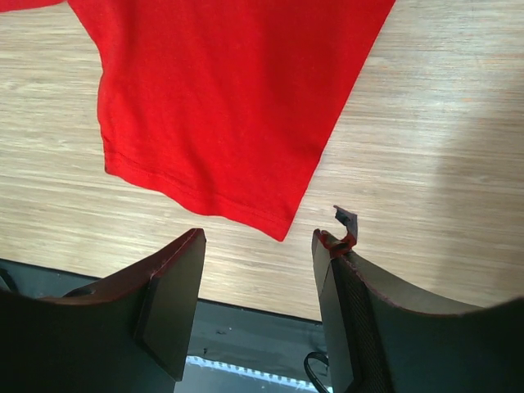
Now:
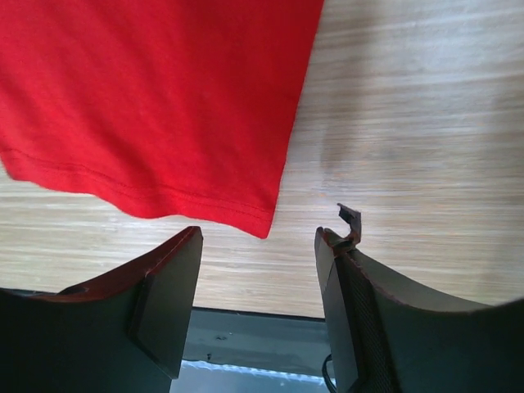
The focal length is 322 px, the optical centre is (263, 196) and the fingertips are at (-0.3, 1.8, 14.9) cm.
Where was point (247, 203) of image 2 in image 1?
[274, 214]
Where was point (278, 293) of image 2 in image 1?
[279, 292]
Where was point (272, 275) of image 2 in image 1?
[278, 275]
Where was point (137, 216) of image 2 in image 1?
[195, 212]
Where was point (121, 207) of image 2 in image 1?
[183, 204]
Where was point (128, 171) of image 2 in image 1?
[198, 179]
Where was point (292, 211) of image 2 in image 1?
[304, 224]
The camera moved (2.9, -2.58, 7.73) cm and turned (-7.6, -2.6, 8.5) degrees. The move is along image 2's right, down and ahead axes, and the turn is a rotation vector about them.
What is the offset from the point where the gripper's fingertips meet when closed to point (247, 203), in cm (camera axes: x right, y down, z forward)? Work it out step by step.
Match in image 1: (274, 214)
Lens distortion: small
Without the rotation = (274, 214) rotated by (7.6, 2.6, -8.5) degrees = (288, 168)
Disparity in x = 288 - 247 = 41 px
Pixels from centre = 288 - 263 = 25 px
Depth = (focal length * move right - pixels from centre * move ahead) / disparity = (322 * 2.9 - 25 * 7.73) / 41 = (933.8 - 193.25) / 41 = 740.55 / 41 = 18.1 cm
Right of the camera = (x - centre x) * depth / focal length = (247 - 263) * 18.1 / 322 = -0.9 cm
Down from the camera = (y - centre y) * depth / focal length = (203 - 196) * 18.1 / 322 = 0.4 cm
From the fingertips = (right, down, depth) - fingertips = (-0.9, 0.4, 18.1) - (-0.3, 1.8, 14.9) = (-0.6, -1.4, 3.2) cm
Would closing now pinch that exact spot? no
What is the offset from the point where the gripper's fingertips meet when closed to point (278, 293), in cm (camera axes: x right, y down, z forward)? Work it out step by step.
Match in image 1: (279, 292)
Lens distortion: small
Without the rotation = (279, 292) rotated by (7.6, 2.6, -8.5) degrees = (304, 243)
Disparity in y = 243 - 293 = -50 px
Pixels from centre = 243 - 196 = 47 px
Depth = (focal length * move down - pixels from centre * move ahead) / disparity = (322 * (-2.58) - 47 * 7.73) / (-50) = (-830.76 - 363.31) / (-50) = -1194.07 / (-50) = 23.9 cm
Right of the camera = (x - centre x) * depth / focal length = (278 - 263) * 23.9 / 322 = 1.1 cm
Down from the camera = (y - centre y) * depth / focal length = (293 - 196) * 23.9 / 322 = 7.2 cm
From the fingertips = (right, down, depth) - fingertips = (1.1, 7.2, 23.9) - (-0.3, 1.8, 14.9) = (1.4, 5.4, 9.0) cm
Would closing now pinch that exact spot? no
